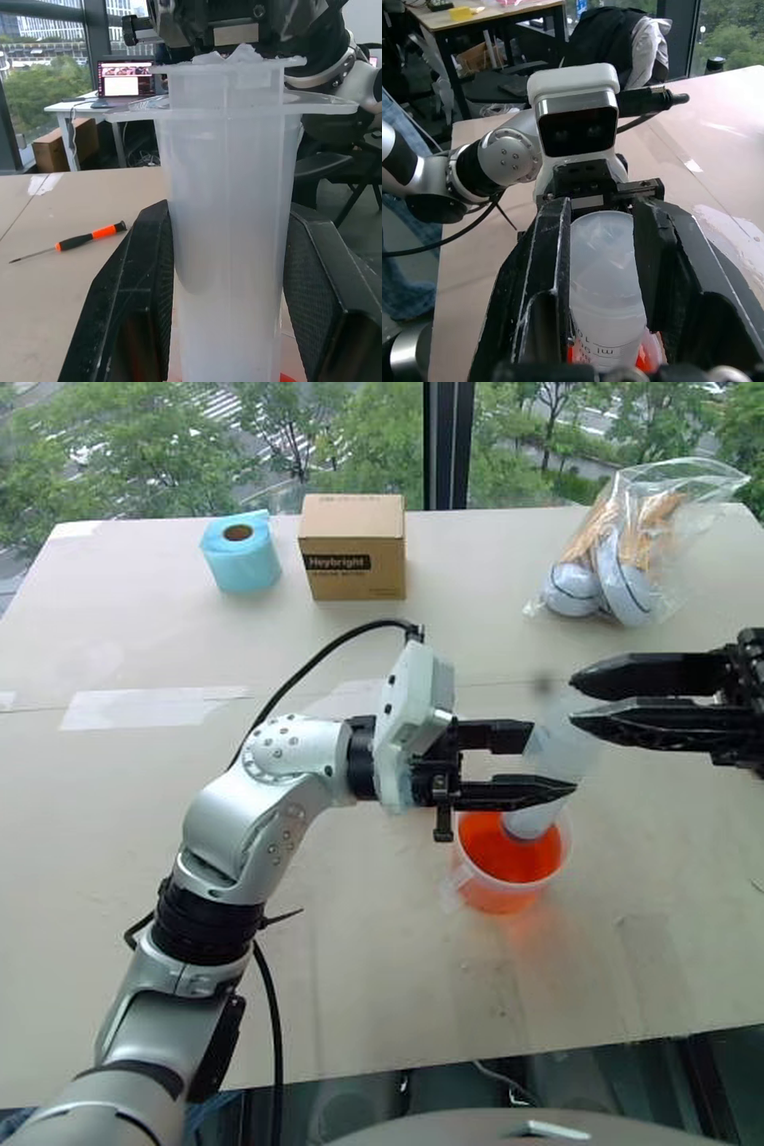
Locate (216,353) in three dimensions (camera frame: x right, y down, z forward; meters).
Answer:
(0.008, 0.050, 0.096)

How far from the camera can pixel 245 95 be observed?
0.238ft

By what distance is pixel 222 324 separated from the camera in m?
0.09

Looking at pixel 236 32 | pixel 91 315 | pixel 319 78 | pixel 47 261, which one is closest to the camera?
pixel 91 315

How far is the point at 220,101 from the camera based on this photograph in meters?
0.07

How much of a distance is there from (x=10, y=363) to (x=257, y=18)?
30.3 cm

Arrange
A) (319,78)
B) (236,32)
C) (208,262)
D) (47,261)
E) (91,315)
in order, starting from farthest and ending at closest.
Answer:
1. (47,261)
2. (319,78)
3. (236,32)
4. (208,262)
5. (91,315)

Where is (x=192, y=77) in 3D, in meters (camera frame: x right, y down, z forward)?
(0.000, -0.027, 0.074)

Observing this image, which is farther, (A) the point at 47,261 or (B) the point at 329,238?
(A) the point at 47,261

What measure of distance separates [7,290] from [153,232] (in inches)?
12.88

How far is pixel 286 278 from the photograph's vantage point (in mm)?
88

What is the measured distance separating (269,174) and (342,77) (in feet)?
0.82

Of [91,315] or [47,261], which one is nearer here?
[91,315]

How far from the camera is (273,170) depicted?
76mm

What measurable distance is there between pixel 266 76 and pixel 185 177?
0.03 metres

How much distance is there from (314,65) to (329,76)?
0.71 inches

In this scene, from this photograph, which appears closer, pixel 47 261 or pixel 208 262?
pixel 208 262

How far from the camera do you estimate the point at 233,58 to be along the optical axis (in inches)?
2.87

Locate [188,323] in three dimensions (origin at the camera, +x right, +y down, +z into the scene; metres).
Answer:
(-0.001, 0.042, 0.098)

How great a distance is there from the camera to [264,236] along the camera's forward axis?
0.266 ft

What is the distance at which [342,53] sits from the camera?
10.22 inches

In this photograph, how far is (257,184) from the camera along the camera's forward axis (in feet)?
0.25

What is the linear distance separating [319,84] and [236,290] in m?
0.25
